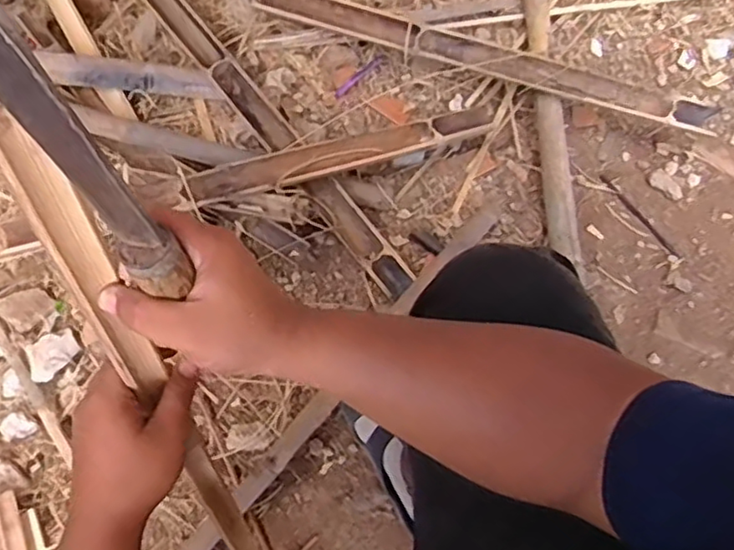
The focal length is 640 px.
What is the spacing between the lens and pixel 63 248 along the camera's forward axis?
1.143ft

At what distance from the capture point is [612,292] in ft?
3.399

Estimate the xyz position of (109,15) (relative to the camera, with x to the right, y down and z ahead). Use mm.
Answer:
(-467, -471, 1165)

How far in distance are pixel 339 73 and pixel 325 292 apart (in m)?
0.412

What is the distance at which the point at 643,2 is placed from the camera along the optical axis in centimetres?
129.2

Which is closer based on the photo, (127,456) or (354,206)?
(127,456)

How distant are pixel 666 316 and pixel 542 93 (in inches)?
16.87

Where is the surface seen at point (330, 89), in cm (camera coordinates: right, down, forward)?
(-6.5, -33.0, 114.2)

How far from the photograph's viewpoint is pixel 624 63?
1248 millimetres

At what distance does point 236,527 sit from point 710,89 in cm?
114.4

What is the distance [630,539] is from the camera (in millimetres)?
399

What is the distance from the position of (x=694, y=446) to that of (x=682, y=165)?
91.7 centimetres

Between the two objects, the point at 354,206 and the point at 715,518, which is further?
the point at 354,206

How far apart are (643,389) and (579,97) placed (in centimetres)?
81.7

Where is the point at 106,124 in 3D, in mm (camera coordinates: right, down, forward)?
(-417, -240, 1027)

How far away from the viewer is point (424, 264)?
3.344 ft

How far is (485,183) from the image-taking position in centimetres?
110.2

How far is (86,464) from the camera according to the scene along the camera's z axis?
0.418 metres

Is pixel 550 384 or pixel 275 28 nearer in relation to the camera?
pixel 550 384

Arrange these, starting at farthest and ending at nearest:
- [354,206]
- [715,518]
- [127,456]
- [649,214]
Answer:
[649,214], [354,206], [127,456], [715,518]

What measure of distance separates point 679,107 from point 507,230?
344 millimetres

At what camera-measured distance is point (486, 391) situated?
15.78 inches

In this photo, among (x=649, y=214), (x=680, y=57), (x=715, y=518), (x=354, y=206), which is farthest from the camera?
(x=680, y=57)
